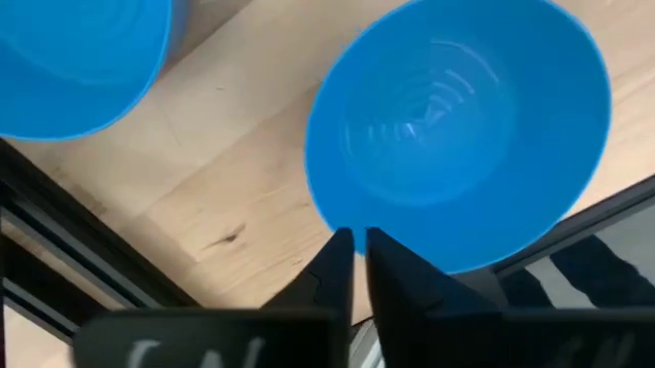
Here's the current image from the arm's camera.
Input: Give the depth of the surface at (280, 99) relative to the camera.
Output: 164 mm
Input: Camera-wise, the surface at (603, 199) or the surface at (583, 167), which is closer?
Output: The surface at (583, 167)
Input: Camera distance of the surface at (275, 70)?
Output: 158 mm
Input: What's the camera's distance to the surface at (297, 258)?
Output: 208 mm
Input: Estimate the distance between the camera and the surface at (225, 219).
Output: 194 mm
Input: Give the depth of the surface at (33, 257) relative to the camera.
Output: 198 mm
